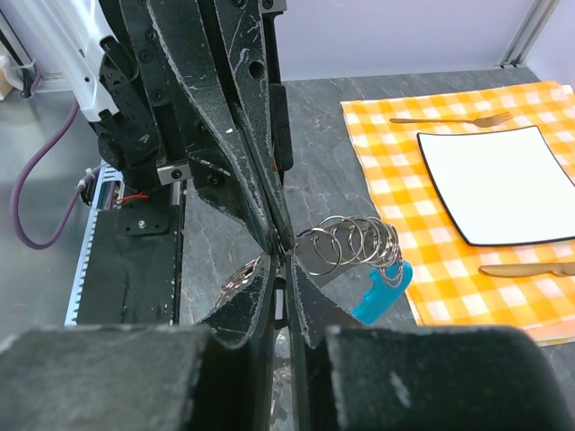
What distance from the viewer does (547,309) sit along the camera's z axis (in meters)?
0.433

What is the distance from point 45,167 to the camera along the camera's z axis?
0.560m

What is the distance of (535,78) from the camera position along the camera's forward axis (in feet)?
2.382

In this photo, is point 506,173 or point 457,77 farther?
point 457,77

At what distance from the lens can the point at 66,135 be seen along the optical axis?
603 mm

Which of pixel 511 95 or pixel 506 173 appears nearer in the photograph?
pixel 506 173

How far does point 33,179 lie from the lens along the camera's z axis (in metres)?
0.546

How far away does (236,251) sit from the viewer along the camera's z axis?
481 mm

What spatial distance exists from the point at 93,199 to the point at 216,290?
246 millimetres

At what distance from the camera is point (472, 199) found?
1.700ft

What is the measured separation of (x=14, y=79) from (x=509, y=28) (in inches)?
39.26

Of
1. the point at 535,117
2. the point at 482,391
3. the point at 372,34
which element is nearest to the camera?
the point at 482,391

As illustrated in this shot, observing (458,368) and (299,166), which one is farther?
(299,166)

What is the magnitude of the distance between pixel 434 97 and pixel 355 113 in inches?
6.55

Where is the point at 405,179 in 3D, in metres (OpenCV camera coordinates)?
(0.184, -0.056, 0.550)

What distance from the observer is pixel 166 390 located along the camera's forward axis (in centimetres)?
3.5

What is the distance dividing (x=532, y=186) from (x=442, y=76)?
31.0cm

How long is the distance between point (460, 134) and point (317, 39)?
0.337m

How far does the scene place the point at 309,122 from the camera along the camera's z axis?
634mm

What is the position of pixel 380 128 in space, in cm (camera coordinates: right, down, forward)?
(16.3, -15.3, 62.1)

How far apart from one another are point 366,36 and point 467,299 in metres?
0.551

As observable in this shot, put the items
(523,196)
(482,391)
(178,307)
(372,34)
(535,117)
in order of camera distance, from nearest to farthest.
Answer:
(482,391)
(178,307)
(523,196)
(535,117)
(372,34)

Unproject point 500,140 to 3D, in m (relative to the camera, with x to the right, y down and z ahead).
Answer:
(0.354, -0.124, 0.587)
